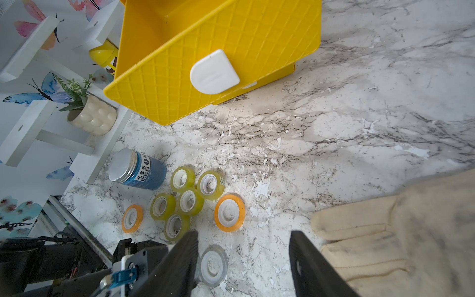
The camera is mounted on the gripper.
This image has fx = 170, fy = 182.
Input: how far in front of the tool tip is the blue jar at pixel <138, 168>, along the approach
Use inches. A rough figure will do.
Output: 8 in
Input: what is distance of the cream glove at pixel <398, 231> to the camera
Use inches. A rough figure will do.
Output: 7 in
Input: Which way is the blue jar at pixel <138, 168> from the fingertips, left or right, and how far, in inches? A rough figure will do.
Output: left: 8 in
Input: Left/right offset of the cream glove at pixel <398, 231> with respect to the end effector, in inches? A rough figure will do.
Output: right: 7 in
